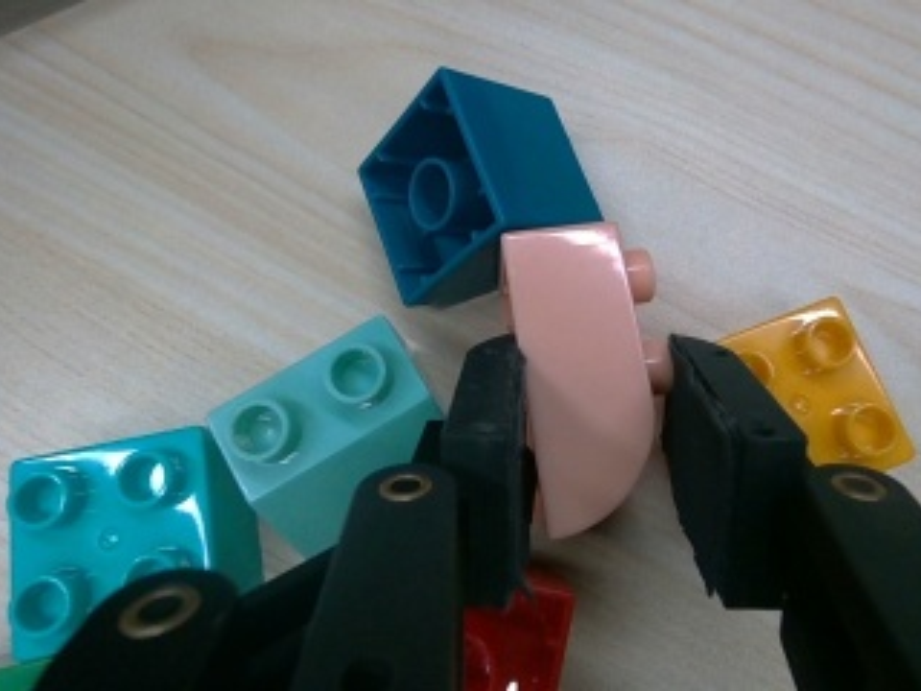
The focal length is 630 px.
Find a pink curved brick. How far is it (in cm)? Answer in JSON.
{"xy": [571, 286], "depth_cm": 9.0}
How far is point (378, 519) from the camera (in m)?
0.063
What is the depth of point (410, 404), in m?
0.096
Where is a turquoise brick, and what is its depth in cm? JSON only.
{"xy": [320, 424], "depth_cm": 9.5}
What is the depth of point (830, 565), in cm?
6.0
